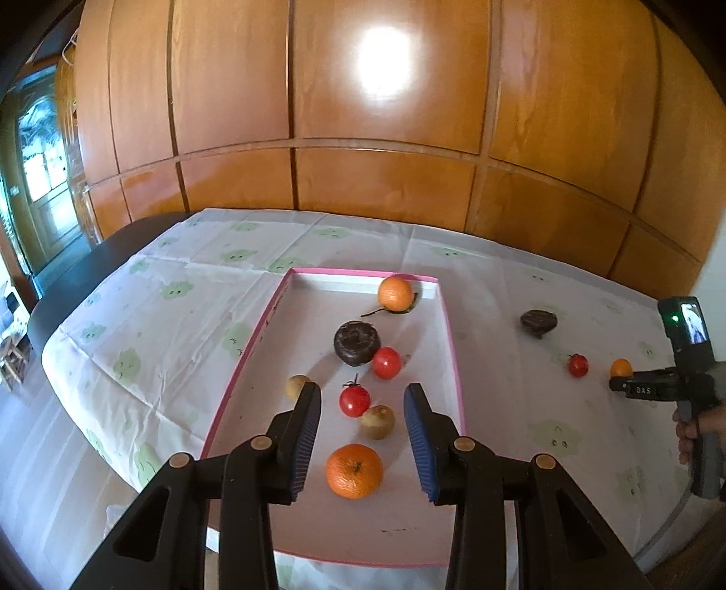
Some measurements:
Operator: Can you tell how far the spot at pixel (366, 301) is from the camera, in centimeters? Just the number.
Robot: 33.5
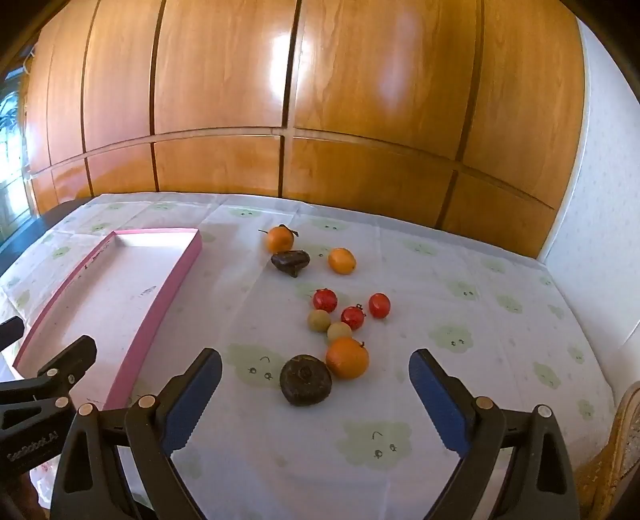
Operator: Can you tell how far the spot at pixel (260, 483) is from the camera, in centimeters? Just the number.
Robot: 13.0
